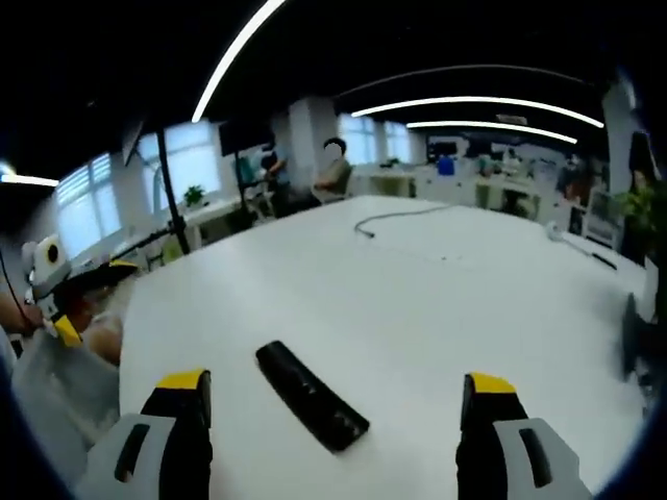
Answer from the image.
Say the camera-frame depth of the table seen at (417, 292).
32.3 centimetres
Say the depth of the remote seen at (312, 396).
17.3 centimetres
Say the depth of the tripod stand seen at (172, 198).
72.9 centimetres
